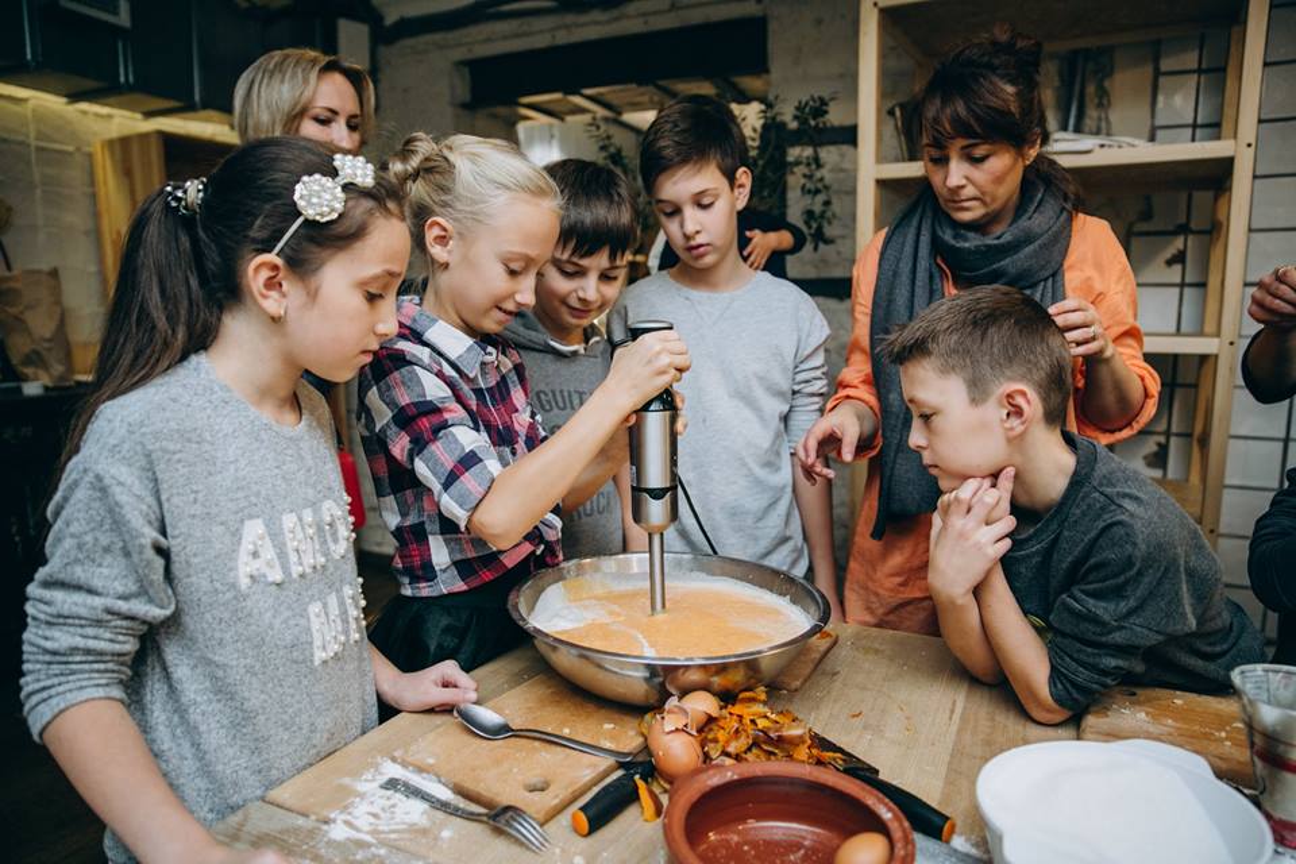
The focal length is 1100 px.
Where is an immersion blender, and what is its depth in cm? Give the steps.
Location: (652, 470)
Opposite edges: (650, 321), (655, 613)
Span in pixels = sqrt((655 - 650)^2 + (613 - 321)^2) = 292 px
Physical span: about 33.2 cm
Depth = focal length * physical span / span in pixels = 1100 * 33.2 / 292 = 125.1 cm
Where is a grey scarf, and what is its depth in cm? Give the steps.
Location: (922, 289)
Opposite edges: (874, 537), (1028, 176)
Span in pixels = sqrt((1028 - 874)^2 + (537 - 176)^2) = 392 px
Physical span: about 65.4 cm
Depth = focal length * physical span / span in pixels = 1100 * 65.4 / 392 = 183.5 cm
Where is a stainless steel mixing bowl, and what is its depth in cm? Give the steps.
Location: (666, 671)
Opposite edges: (523, 628), (822, 628)
Span in pixels = 822 - 523 = 299 px
Physical span: about 32.0 cm
Depth = focal length * physical span / span in pixels = 1100 * 32.0 / 299 = 117.7 cm
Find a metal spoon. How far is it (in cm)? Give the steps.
Location: (505, 731)
Opposite edges: (455, 713), (632, 758)
Span in pixels = sqrt((632 - 455)^2 + (758 - 713)^2) = 183 px
Physical span: about 19.5 cm
Depth = focal length * physical span / span in pixels = 1100 * 19.5 / 183 = 117.2 cm
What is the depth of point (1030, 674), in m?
1.22
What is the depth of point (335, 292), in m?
1.19
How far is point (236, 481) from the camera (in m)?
1.14
